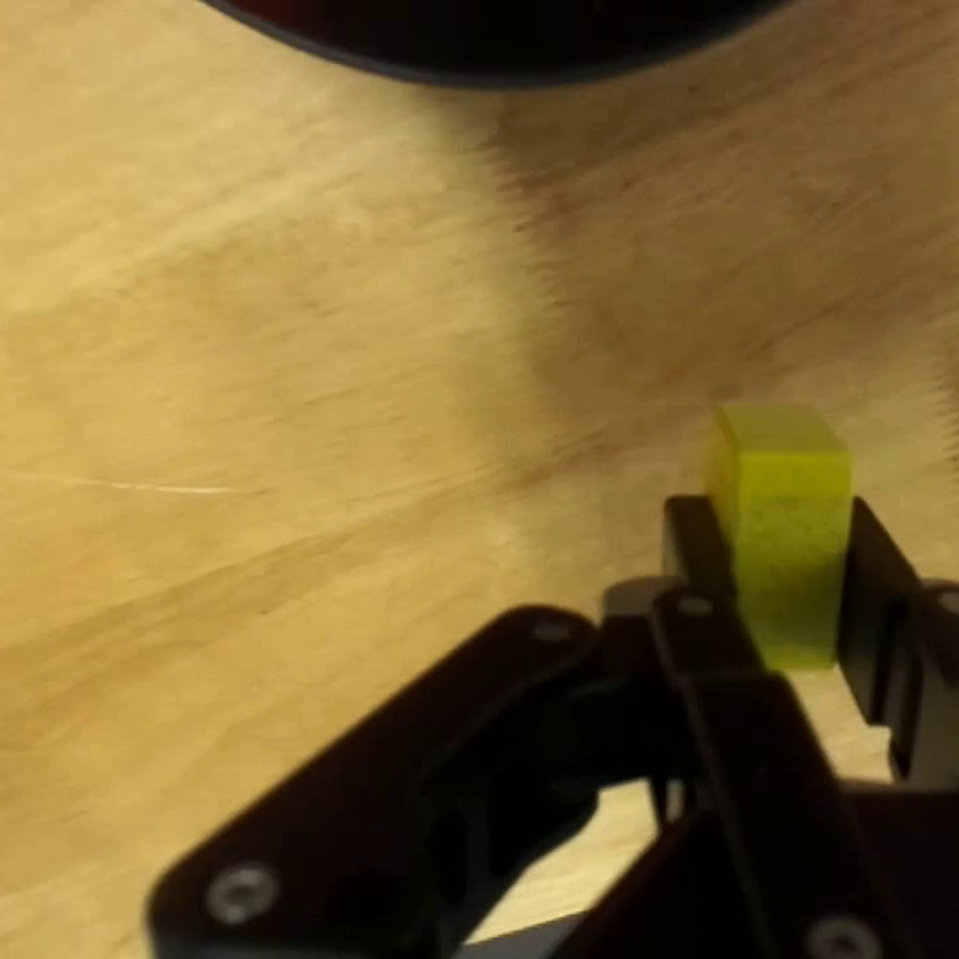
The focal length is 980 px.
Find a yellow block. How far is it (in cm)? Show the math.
Location: (777, 454)
Edge pixels: (726, 536), (847, 536)
Apparent span = 847 − 726 = 121 px
True span ≈ 1.9 cm
Distance from the camera = focal length × true span / apparent span = 980 × 1.9 / 121 = 15.4 cm
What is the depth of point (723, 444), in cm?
16.2
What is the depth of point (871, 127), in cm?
21.6
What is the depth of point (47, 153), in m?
0.216
